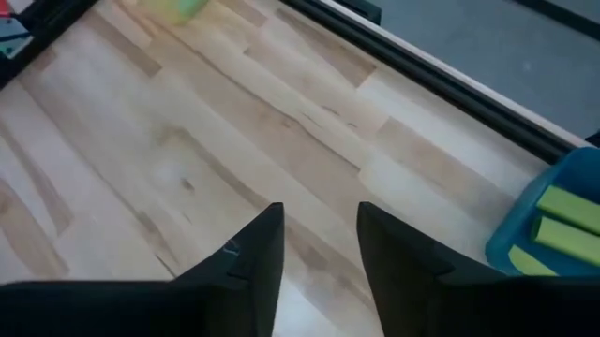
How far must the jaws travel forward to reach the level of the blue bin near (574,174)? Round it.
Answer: The forward offset of the blue bin from the gripper's fingertips along the tool axis is 6 inches.
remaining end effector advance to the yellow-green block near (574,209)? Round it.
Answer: The gripper's remaining advance to be level with the yellow-green block near (574,209) is 6 inches.
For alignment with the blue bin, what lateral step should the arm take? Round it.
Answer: To line the gripper up with the blue bin, it needs to move 10 inches right.
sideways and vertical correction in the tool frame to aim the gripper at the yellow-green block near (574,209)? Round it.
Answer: The in-plane displacement from the gripper axis to the yellow-green block near (574,209) amounts to 10 inches right and 3 inches down.
